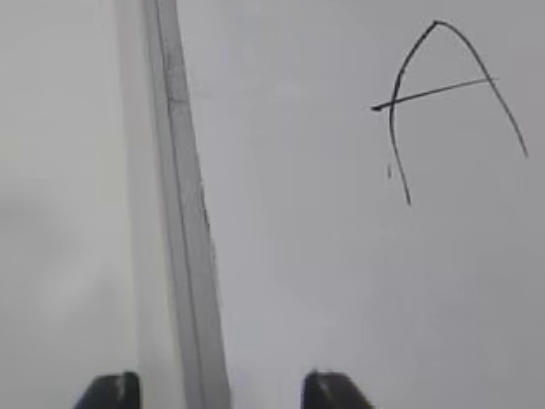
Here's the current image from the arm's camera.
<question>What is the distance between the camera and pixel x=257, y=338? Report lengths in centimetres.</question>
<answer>The depth is 36.0 centimetres.</answer>
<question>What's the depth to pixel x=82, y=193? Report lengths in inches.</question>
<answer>Looks like 15.8 inches.</answer>
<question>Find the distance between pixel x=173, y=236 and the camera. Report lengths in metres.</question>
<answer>It's 0.389 metres away.</answer>
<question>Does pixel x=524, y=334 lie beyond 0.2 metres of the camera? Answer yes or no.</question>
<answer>Yes</answer>
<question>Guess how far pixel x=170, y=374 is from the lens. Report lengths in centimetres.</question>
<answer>I'd say 34.8 centimetres.</answer>
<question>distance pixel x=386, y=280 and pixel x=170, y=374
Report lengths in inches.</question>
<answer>It comes to 4.1 inches.</answer>
